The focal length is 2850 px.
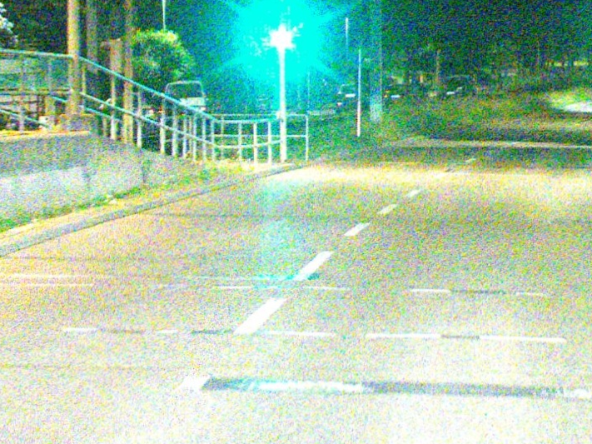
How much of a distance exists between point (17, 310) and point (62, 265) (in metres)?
5.41

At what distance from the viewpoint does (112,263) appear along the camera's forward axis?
2510 centimetres

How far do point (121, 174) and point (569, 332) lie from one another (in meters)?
16.7

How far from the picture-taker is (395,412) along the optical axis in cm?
1370

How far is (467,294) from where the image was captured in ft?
71.9

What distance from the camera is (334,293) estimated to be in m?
21.7

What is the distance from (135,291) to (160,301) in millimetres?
915

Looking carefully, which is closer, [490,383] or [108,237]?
[490,383]

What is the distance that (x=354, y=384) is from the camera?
15.0 meters

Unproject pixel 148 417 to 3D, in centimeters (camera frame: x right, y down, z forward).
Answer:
(-69, 91, 1346)

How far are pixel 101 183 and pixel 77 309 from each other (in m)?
14.1

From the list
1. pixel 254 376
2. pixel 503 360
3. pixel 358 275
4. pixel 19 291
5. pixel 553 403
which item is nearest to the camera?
pixel 553 403

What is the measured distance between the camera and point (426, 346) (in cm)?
1734

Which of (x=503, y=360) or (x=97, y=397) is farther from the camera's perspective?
(x=503, y=360)

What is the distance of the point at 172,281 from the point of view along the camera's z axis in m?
22.7

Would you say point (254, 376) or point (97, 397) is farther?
point (254, 376)

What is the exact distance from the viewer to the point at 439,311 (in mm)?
20040

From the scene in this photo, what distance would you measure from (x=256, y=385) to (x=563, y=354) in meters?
2.67

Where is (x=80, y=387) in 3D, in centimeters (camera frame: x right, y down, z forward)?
(-112, 86, 1498)

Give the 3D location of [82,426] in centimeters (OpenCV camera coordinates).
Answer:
(-98, 93, 1317)

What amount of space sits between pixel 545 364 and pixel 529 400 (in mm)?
1794

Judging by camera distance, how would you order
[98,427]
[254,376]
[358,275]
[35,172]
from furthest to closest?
1. [35,172]
2. [358,275]
3. [254,376]
4. [98,427]

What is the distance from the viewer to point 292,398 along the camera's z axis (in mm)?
14361
